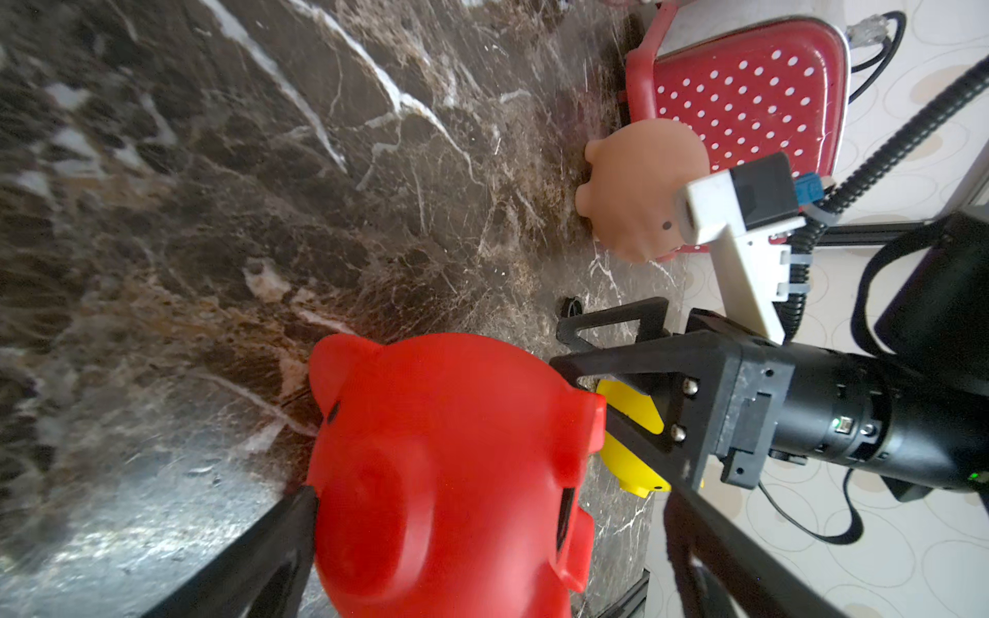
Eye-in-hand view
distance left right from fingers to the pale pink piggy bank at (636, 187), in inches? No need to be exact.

Right by 5 in

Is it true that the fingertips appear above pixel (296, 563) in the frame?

Yes

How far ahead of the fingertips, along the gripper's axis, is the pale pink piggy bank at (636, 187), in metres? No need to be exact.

0.24 m

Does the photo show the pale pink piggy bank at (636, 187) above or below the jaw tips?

Above

